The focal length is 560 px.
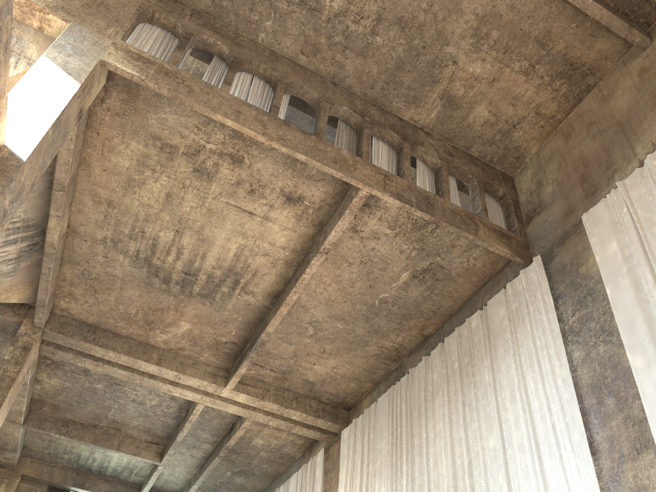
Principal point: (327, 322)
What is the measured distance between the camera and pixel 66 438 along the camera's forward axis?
17.4 metres

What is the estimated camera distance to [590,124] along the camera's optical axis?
10.4m

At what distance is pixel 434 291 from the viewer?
1204 centimetres

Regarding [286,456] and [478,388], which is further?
[286,456]

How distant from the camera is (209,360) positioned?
14.6 metres

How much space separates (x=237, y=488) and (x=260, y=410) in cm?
650

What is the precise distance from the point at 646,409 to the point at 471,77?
22.7 feet

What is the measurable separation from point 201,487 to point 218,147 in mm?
14591

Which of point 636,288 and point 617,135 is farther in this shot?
point 617,135

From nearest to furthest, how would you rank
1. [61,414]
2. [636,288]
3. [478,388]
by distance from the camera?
[636,288], [478,388], [61,414]

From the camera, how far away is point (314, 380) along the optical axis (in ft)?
49.1

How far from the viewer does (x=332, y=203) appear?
10480 millimetres

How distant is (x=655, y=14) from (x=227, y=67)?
7.46m

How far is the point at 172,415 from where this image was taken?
16.9 m

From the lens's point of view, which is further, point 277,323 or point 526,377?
point 277,323

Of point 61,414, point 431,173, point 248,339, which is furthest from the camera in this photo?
point 61,414

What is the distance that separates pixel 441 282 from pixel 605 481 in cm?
544

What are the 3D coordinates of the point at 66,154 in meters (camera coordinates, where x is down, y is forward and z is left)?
(-2.82, 9.45, 4.38)

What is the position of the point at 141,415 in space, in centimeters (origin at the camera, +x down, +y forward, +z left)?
(283, 1707, 566)

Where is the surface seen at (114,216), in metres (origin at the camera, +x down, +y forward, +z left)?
(-2.08, 11.13, 4.22)

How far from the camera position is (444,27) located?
10066 mm

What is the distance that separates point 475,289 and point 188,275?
6.18 meters

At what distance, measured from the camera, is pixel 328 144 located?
9618 mm
